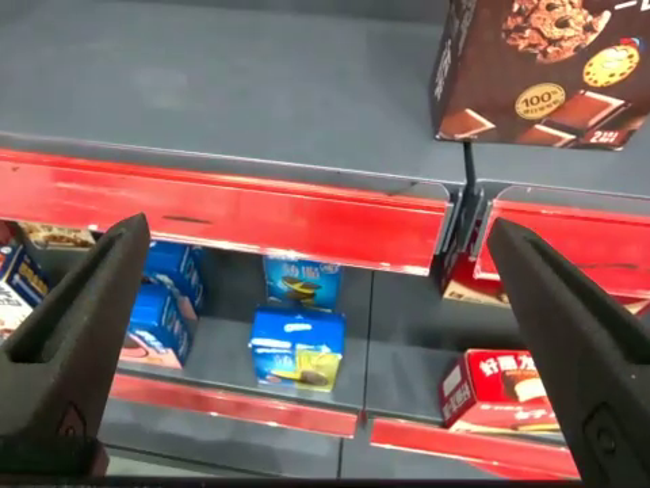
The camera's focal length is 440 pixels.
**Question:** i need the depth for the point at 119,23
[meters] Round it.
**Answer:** 0.28 m from the camera.

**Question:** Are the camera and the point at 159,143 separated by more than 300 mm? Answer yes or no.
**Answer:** No

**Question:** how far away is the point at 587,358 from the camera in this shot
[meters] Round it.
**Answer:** 0.09 m.

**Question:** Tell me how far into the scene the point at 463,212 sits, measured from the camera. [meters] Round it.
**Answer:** The depth is 0.22 m.

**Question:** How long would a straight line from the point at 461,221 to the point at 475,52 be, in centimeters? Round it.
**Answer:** Somewhere around 8 cm.

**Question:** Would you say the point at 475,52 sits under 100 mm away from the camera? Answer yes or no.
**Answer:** No

